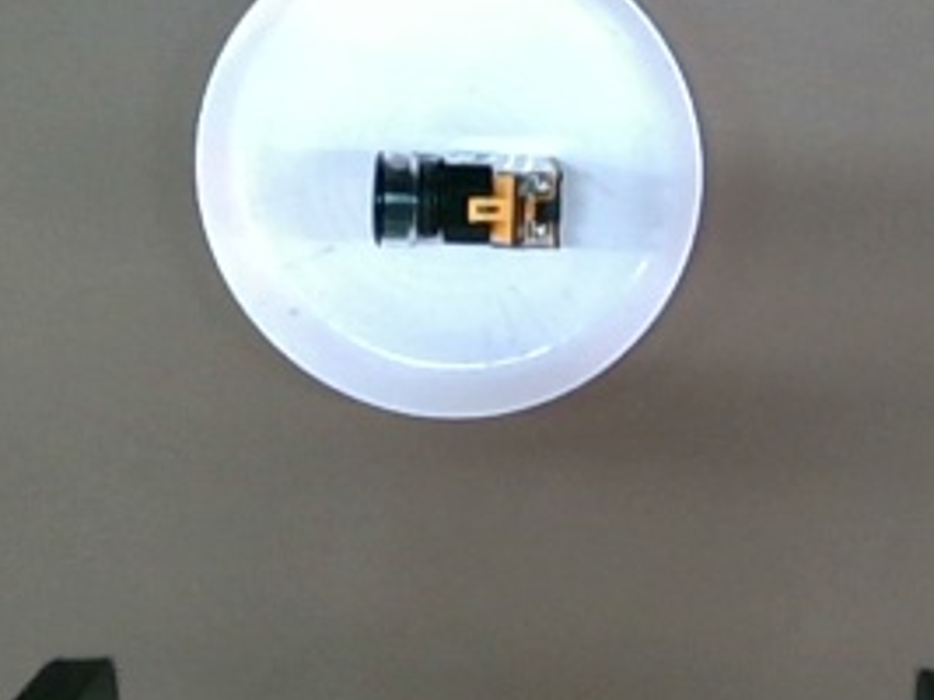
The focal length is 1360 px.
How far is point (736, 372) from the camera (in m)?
0.53
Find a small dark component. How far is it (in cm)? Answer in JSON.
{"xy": [435, 197], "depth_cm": 48.2}
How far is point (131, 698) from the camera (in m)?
0.56
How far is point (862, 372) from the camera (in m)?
0.53
